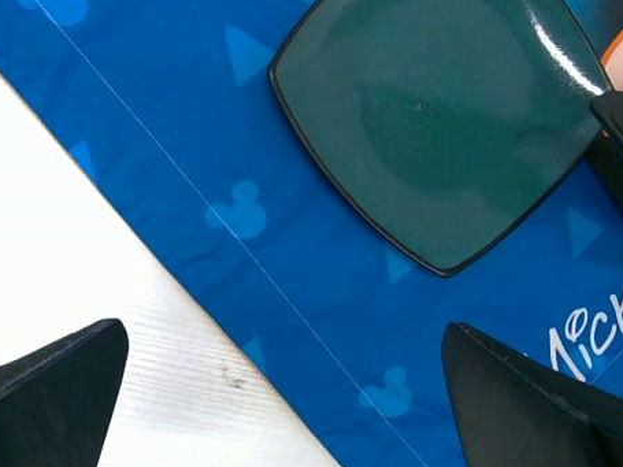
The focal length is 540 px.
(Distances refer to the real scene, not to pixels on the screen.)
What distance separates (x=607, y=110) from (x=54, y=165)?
30.2 cm

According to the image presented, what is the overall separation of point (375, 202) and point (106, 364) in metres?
0.22

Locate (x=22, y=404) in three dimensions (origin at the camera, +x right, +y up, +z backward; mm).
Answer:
(-52, -31, -93)

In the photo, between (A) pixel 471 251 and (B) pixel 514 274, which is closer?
(A) pixel 471 251

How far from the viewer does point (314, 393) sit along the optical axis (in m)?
0.34

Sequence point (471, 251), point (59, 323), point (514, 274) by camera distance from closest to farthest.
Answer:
point (59, 323), point (471, 251), point (514, 274)

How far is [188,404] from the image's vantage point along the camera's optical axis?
0.33 metres

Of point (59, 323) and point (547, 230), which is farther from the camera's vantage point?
point (547, 230)

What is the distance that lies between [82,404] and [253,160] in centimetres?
22.4

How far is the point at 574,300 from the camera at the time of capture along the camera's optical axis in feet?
1.23

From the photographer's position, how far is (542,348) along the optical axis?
14.71 inches

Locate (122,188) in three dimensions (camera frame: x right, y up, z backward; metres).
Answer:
(-0.110, 0.026, -0.311)

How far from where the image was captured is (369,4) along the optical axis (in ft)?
1.05

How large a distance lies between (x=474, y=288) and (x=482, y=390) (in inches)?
10.04

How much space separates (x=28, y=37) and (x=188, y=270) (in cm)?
15.6

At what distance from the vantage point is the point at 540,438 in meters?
0.09

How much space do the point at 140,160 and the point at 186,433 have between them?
0.556 feet

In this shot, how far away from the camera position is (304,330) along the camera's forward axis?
0.34 meters

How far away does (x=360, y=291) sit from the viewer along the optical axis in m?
0.34

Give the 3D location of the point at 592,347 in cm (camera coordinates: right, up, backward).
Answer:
(20.3, -8.2, -38.2)

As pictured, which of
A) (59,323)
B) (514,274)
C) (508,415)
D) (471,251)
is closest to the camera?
(508,415)

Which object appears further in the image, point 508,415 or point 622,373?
point 622,373

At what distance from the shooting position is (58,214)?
0.31 metres
